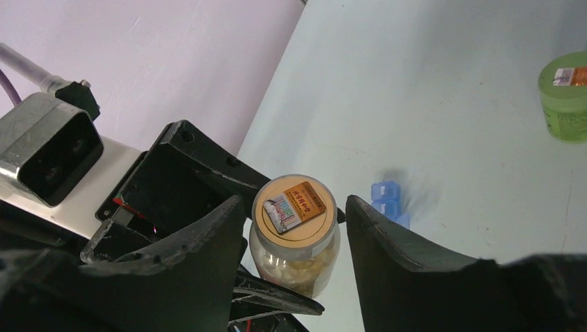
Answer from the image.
### Is the round lid at pixel (309, 234) small enough across to fit a 2 centimeters opening? Yes or no?
no

### What's the z-distance of the round lid at pixel (309, 234) from the camera in cm? Leave out the unit.
13.0

